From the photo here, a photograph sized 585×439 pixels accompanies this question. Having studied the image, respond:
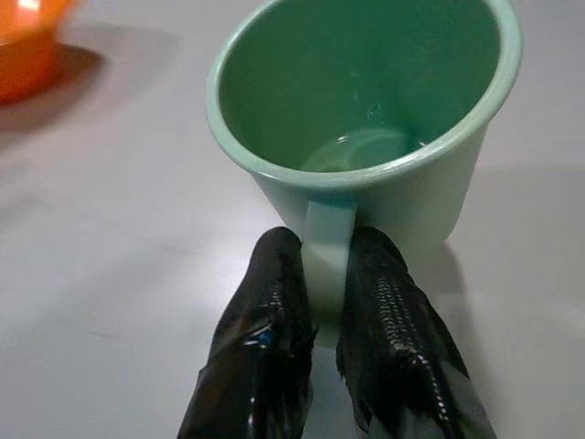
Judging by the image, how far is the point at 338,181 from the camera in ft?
0.255

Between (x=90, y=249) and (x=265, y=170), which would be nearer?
(x=265, y=170)

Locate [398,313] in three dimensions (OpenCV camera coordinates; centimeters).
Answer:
(1.8, 1.7, 6.4)

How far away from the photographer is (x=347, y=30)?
12.4 cm

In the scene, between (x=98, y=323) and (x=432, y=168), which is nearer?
(x=432, y=168)

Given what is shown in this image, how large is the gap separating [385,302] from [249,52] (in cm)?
8.9

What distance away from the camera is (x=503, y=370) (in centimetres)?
13.7

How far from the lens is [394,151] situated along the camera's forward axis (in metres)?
0.162

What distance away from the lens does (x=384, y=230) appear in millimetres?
100

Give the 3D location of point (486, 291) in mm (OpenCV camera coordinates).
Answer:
(82, 32, 157)

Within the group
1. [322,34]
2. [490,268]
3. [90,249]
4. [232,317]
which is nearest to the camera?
[232,317]

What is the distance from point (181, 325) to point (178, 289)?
0.018 meters

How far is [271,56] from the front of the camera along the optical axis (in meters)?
0.124

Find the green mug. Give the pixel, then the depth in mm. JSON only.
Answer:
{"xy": [366, 119], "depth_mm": 162}

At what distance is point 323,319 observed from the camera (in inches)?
3.08

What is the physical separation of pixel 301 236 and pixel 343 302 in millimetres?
62

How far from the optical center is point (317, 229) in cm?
8.4

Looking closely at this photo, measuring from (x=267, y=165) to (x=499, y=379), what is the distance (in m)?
0.121
